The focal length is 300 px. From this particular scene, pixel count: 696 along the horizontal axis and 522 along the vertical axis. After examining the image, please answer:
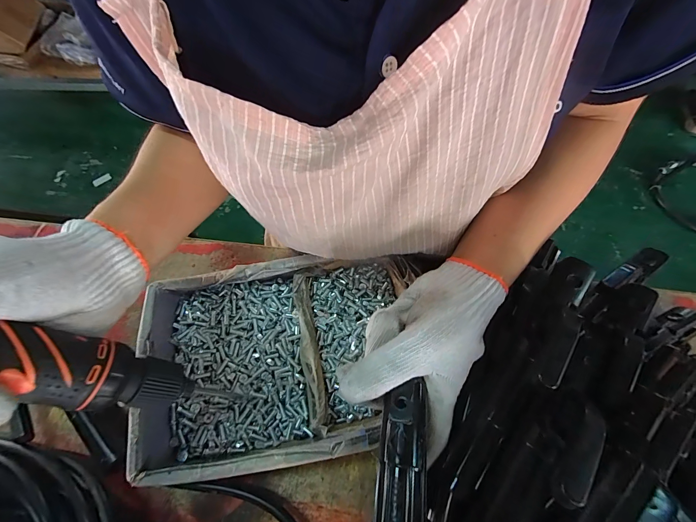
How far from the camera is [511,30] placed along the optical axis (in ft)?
0.495

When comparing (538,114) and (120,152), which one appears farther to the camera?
(120,152)

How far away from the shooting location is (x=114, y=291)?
7.68 inches

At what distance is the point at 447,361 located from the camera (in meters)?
0.206

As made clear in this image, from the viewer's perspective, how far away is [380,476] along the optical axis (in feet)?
0.622

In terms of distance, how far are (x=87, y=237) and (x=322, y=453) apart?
218 millimetres

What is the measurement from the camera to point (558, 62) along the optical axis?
158 mm

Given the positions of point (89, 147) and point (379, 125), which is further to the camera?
point (89, 147)

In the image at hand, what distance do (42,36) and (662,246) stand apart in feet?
10.052

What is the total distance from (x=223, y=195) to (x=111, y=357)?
190 millimetres

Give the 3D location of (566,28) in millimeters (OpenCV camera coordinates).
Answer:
(106, -113, 148)

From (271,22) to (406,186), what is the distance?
0.120 meters

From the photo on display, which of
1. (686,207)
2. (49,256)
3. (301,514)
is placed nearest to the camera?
(49,256)

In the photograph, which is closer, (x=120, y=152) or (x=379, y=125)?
(x=379, y=125)

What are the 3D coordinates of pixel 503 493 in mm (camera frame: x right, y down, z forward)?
(95, 142, 186)

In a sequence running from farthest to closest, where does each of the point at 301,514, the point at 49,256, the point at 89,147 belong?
1. the point at 89,147
2. the point at 301,514
3. the point at 49,256

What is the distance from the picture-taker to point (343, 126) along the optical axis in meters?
0.171

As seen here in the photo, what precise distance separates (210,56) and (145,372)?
0.196 m

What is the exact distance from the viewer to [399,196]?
0.718 ft

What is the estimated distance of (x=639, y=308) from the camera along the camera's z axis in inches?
9.66

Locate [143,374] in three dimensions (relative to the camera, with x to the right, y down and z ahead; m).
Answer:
(-0.131, 0.073, 0.196)

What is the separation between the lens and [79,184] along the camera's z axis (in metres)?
1.429

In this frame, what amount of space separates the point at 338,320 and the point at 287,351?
0.058 metres
